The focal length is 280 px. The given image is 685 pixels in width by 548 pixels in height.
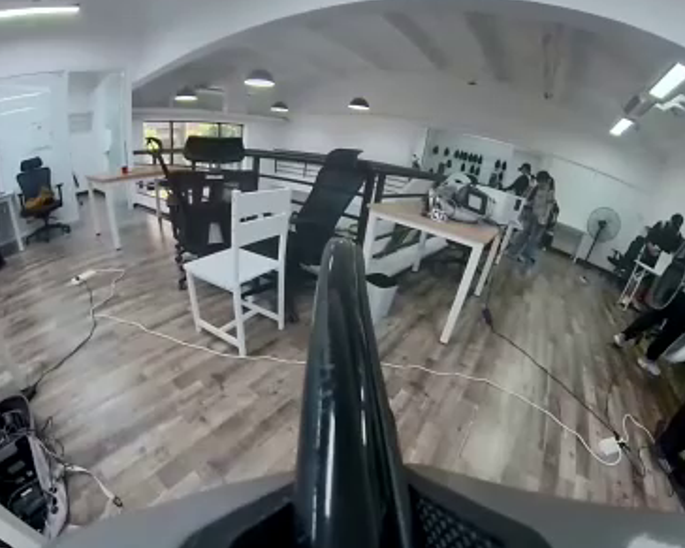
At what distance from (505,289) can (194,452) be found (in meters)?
3.286

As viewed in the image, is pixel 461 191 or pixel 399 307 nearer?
pixel 461 191

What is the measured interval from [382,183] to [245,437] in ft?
6.415

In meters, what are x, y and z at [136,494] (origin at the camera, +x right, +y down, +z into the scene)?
(-0.771, 0.757, 0.710)

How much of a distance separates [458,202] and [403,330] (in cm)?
93.5

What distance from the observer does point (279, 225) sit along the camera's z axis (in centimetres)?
145.9

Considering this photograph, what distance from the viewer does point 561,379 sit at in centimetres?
159.2

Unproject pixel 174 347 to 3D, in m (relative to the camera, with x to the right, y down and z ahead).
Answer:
(-0.986, 0.396, 1.490)

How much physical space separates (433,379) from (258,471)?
3.454 ft

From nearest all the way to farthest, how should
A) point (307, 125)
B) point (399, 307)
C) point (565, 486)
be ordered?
point (565, 486) → point (399, 307) → point (307, 125)

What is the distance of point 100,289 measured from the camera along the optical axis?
1995 mm

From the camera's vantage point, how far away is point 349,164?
1.999m

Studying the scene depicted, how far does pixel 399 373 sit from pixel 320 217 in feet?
3.878

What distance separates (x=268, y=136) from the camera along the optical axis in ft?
21.603

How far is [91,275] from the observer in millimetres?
2185

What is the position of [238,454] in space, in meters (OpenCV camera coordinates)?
(-0.426, 0.700, 0.948)

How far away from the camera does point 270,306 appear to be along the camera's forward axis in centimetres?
197.8

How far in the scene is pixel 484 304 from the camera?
2.534m

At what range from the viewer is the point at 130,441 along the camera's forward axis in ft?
2.961

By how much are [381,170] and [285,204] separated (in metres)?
0.979

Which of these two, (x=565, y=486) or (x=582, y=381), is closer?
(x=565, y=486)

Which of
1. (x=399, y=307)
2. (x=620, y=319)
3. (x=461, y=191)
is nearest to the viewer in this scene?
(x=461, y=191)
